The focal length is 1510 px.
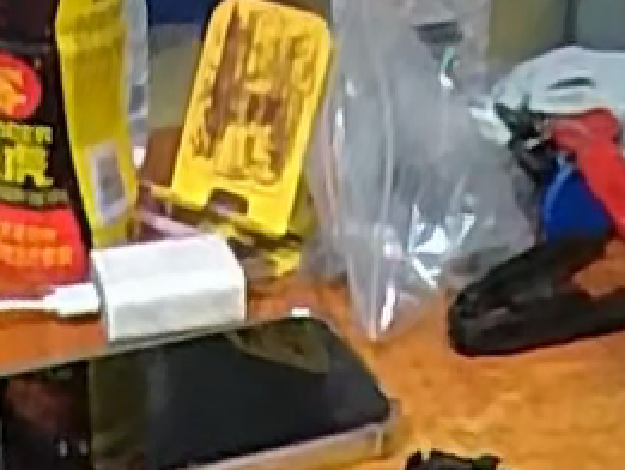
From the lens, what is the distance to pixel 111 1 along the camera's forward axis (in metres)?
0.54

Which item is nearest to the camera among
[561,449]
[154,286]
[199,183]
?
[561,449]

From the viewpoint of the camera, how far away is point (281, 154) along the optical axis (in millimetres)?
594

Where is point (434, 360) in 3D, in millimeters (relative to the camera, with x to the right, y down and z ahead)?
(44, 45, 548)

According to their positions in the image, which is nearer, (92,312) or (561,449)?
(561,449)

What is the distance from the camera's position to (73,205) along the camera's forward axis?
58.7cm

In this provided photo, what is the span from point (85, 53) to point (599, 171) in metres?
0.21

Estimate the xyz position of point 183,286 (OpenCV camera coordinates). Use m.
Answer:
(-0.047, 0.019, 0.554)

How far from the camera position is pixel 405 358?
54.5cm

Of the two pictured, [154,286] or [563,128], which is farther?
[563,128]

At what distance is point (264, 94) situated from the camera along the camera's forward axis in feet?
1.98

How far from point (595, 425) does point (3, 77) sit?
0.24 meters

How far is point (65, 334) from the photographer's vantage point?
0.56 m

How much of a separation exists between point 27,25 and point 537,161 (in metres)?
0.22

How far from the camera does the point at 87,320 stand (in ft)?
1.84

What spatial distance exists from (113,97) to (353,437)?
18.1 cm

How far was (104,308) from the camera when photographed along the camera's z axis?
1.809ft

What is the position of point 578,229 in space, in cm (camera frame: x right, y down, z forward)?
(11.0, -0.3, 63.2)

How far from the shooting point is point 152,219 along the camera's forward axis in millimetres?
622

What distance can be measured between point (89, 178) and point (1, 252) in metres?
0.05

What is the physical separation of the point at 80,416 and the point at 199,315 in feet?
0.38

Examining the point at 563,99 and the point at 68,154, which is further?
the point at 563,99

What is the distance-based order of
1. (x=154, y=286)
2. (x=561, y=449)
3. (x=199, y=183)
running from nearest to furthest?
(x=561, y=449), (x=154, y=286), (x=199, y=183)
